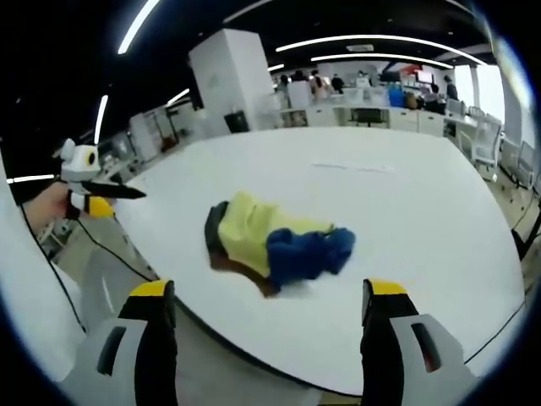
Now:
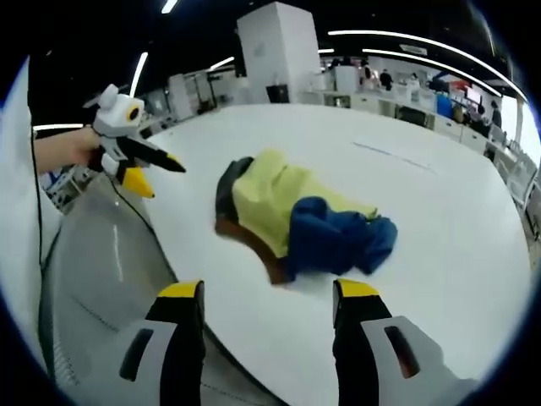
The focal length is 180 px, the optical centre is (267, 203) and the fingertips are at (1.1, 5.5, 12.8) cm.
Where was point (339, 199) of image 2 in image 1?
[301, 224]
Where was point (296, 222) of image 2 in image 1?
[271, 249]
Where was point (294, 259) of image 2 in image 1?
[276, 275]
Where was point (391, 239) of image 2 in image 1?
[349, 244]
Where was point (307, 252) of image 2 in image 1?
[284, 269]
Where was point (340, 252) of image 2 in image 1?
[307, 263]
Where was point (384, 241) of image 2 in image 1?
[342, 247]
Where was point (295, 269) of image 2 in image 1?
[279, 282]
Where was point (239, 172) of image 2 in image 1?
[220, 216]
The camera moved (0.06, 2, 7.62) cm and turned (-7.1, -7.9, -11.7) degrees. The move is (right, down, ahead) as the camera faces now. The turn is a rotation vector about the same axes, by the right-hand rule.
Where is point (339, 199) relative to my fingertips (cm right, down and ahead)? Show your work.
Same point in image 1: (301, 224)
Lens distortion: too large to triangulate
Estimated depth ≈ 22.8 cm
Right of the camera ≈ 9.7 cm
Down from the camera ≈ -0.6 cm
Offset = (right, down, depth) - fingertips = (9.7, -0.6, 22.8) - (1.1, 5.5, 12.8) = (8.6, -6.1, 10.0) cm
Between the fingers? no
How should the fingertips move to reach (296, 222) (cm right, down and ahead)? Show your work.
Same point in image 1: (271, 249)
Lens distortion: small
With the camera's turn undone = (271, 249) rotated by (7.1, 7.9, 11.7) degrees = (288, 229)
Shift in x = 288 - 296 = -8 px, too small to triangulate
Estimated depth ≈ 18.2 cm
Right of the camera = (x - centre x) × depth / focal length = (296 - 267) × 18.2 / 180 = 2.9 cm
Down from the camera = (y - centre y) × depth / focal length = (222 - 203) × 18.2 / 180 = 1.9 cm
Offset = (right, down, depth) - fingertips = (2.9, 1.9, 18.2) - (1.1, 5.5, 12.8) = (1.8, -3.6, 5.4) cm
Between the fingers? no
